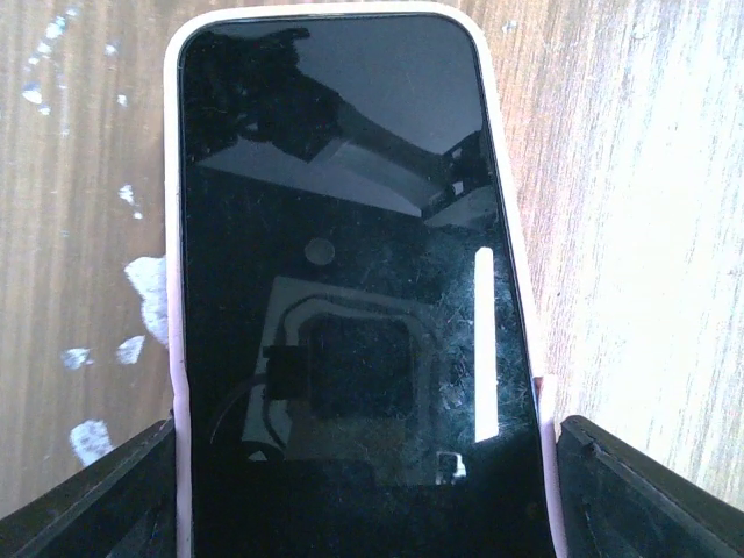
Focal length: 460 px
left or right the pink case seen at column 173, row 267: left
fingertip plane to the pink case seen at column 173, row 267: 17 millimetres
